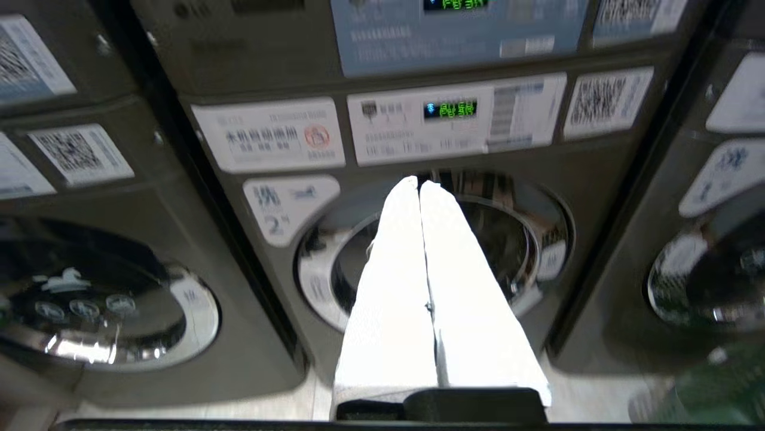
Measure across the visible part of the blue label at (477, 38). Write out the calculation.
Real span ≈ 28.0 cm
Edges: (337, 38), (578, 38)
Span in the image = 578 - 337 = 241 px
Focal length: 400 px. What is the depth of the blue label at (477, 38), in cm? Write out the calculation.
Distance from the camera = focal length × real span / span in the image = 400 × 28.0 / 241 = 46.5 cm
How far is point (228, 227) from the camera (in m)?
0.733
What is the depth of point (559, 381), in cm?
117.0
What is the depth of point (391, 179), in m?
0.592
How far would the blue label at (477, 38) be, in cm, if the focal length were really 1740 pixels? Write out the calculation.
Distance from the camera = focal length × real span / span in the image = 1740 × 28.0 / 241 = 202.2 cm
